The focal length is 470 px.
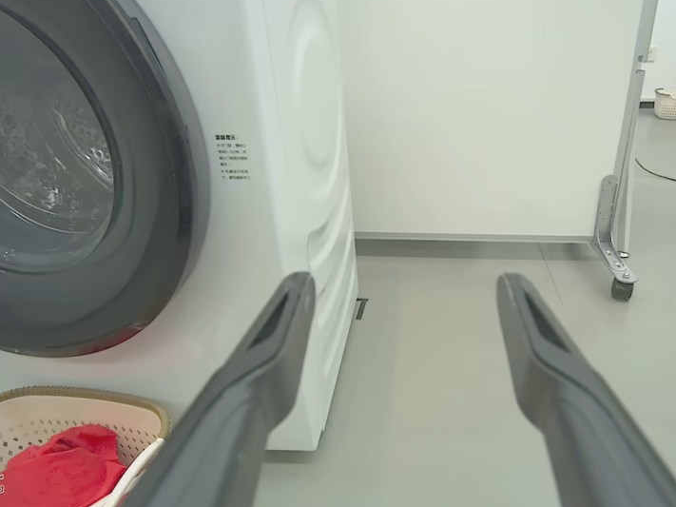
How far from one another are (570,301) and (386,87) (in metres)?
0.605

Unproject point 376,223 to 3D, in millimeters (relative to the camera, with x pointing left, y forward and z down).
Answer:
(-92, 1150, -74)

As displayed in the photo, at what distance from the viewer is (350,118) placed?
1.057 m

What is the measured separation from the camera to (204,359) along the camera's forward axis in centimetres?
59.1

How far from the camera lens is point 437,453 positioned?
0.641m

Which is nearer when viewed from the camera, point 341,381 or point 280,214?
point 280,214

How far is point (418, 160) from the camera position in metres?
1.065

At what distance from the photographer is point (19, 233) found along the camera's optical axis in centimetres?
58.6

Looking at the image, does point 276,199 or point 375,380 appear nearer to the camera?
point 276,199

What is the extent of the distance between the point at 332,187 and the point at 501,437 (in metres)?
0.463

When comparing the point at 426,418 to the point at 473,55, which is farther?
the point at 473,55

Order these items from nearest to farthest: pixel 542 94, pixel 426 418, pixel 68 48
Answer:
pixel 68 48 → pixel 426 418 → pixel 542 94

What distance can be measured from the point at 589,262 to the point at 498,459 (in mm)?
698

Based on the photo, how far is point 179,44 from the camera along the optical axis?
17.51 inches

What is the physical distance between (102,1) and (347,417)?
0.597 meters

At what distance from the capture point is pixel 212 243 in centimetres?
52.4

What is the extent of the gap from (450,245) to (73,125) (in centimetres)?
95.7

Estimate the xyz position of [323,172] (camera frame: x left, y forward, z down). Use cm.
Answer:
(2.1, 71.2, -12.0)

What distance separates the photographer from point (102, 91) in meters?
0.446

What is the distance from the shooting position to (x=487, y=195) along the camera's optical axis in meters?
1.063

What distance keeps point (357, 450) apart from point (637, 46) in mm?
913

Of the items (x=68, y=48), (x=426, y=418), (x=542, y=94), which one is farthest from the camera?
(x=542, y=94)

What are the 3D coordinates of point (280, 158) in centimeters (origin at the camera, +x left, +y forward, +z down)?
(5.8, 49.9, -9.7)
